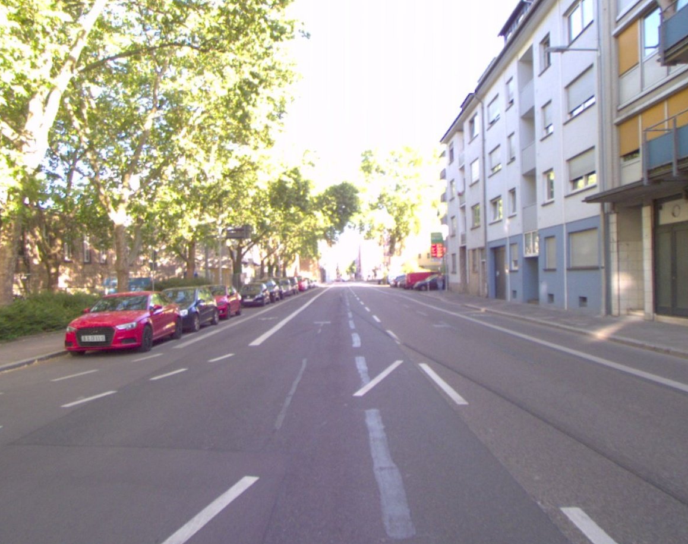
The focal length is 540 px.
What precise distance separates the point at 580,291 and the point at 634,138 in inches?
232

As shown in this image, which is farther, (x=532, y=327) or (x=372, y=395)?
(x=532, y=327)

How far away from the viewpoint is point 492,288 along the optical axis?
32.2 m

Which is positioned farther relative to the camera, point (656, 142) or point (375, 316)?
point (375, 316)

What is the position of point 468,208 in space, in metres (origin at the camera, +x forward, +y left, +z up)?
(37.45, -8.52, 4.34)

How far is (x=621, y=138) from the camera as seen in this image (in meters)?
17.1

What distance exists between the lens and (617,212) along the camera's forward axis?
17.1 meters

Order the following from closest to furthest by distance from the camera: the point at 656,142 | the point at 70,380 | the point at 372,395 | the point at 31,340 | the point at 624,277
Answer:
the point at 372,395 → the point at 70,380 → the point at 656,142 → the point at 31,340 → the point at 624,277

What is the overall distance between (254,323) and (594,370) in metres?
13.8

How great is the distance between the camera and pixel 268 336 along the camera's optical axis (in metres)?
15.8

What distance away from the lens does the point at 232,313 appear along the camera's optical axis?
22.9 m

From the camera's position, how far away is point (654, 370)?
371 inches

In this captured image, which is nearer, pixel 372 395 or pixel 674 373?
pixel 372 395

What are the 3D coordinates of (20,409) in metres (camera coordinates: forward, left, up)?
(7.52, 4.58, -1.95)

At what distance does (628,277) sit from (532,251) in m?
8.06

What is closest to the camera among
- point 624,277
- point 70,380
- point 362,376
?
point 362,376

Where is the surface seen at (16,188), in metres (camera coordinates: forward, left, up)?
(12.77, 7.79, 1.97)

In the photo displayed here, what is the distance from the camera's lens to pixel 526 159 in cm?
2577

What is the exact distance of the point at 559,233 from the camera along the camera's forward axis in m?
21.8

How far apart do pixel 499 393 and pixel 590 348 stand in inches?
228

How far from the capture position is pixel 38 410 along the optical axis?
750cm

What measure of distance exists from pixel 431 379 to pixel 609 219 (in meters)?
12.0

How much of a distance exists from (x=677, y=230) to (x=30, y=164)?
1742cm
